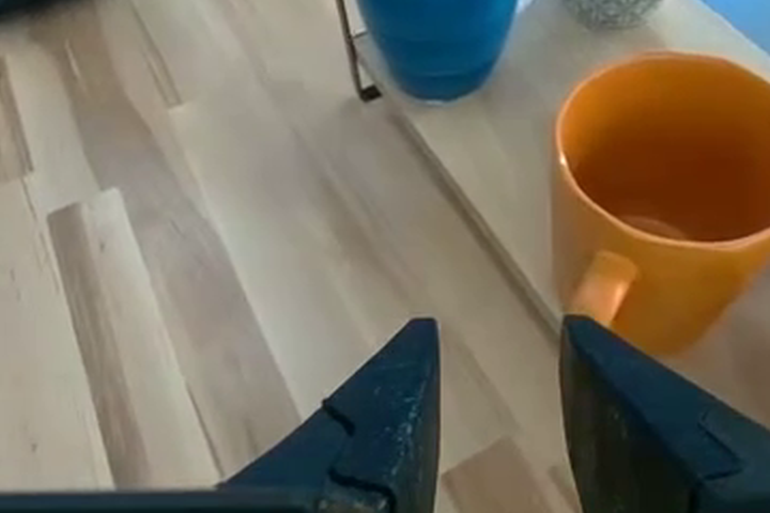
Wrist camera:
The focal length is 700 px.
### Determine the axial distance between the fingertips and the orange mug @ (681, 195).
18.8 centimeters

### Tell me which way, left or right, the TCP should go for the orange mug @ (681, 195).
right

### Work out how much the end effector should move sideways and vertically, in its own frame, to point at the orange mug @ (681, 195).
right 9.4 centimeters and down 3.6 centimeters

